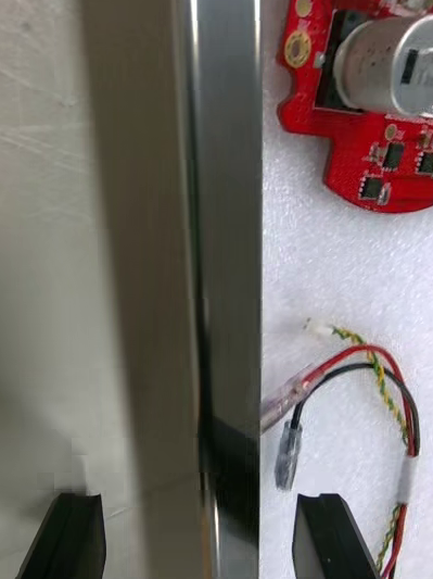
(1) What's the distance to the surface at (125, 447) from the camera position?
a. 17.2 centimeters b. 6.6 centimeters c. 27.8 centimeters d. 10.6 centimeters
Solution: d. 10.6 centimeters
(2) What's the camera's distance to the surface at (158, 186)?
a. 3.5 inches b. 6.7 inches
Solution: a. 3.5 inches
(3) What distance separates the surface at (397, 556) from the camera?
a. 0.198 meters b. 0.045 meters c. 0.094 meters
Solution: a. 0.198 meters
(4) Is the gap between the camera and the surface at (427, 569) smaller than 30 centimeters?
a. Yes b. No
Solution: a. Yes
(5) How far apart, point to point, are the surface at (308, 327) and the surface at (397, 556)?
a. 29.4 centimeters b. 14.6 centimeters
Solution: b. 14.6 centimeters
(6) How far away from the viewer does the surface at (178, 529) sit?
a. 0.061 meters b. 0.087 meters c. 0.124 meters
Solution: c. 0.124 meters
